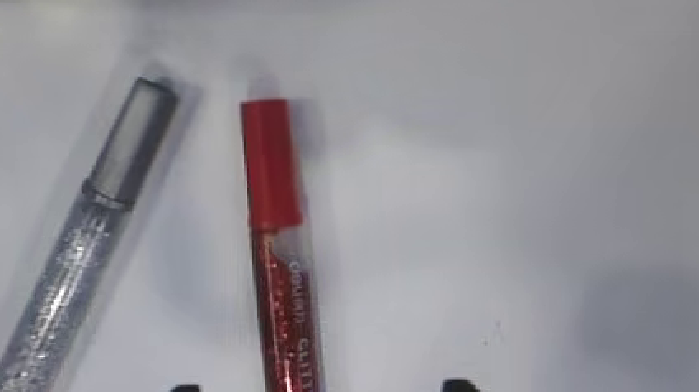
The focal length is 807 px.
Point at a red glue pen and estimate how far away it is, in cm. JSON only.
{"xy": [289, 350], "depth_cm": 20.5}
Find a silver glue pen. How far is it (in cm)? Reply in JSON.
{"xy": [65, 292], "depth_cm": 20.6}
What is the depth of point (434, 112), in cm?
20.5
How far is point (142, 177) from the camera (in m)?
0.203
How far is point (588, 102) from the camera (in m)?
0.202
